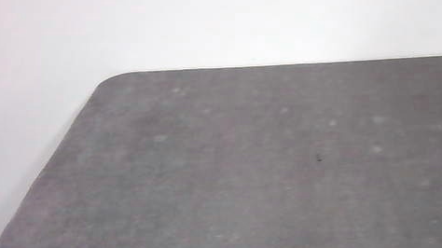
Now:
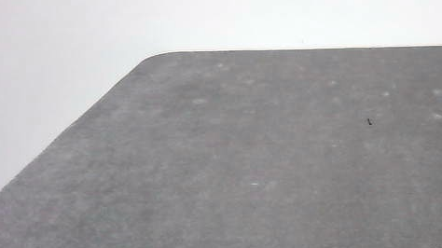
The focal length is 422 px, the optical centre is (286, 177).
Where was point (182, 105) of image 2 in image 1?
[144, 144]
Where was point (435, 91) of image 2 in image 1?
[375, 119]
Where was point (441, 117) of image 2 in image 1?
[380, 149]
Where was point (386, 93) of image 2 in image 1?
[333, 122]
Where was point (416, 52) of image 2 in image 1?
[360, 69]
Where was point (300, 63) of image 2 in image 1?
[253, 85]
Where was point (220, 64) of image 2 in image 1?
[176, 88]
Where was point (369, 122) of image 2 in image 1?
[318, 158]
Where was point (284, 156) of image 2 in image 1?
[245, 202]
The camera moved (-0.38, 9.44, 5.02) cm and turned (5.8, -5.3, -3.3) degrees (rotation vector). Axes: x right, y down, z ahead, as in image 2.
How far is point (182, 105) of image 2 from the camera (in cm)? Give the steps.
Match in image 1: (144, 144)
Lens distortion: small
Without the rotation = (144, 144) rotated by (-5.8, 5.3, 3.3) degrees = (188, 180)
Shift in y = 180 - 105 = 75 px
Pixels from centre = 180 - 177 = 3 px
Depth = (focal length · move down - pixels from centre · move ahead) / shift = (422 · 9.44 - 3 · 5.02) / 75 = (3983.68 - 15.06) / 75 = 3968.62 / 75 = 52.9 cm
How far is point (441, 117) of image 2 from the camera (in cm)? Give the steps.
Match in image 1: (380, 149)
Lens distortion: small
Without the rotation = (380, 149) rotated by (-5.8, 5.3, 3.3) degrees = (422, 198)
Shift in y = 198 - 117 = 81 px
Pixels from centre = 198 - 177 = 21 px
Depth = (focal length · move down - pixels from centre · move ahead) / shift = (422 · 9.44 - 21 · 5.02) / 81 = (3983.68 - 105.42) / 81 = 3878.26 / 81 = 47.9 cm
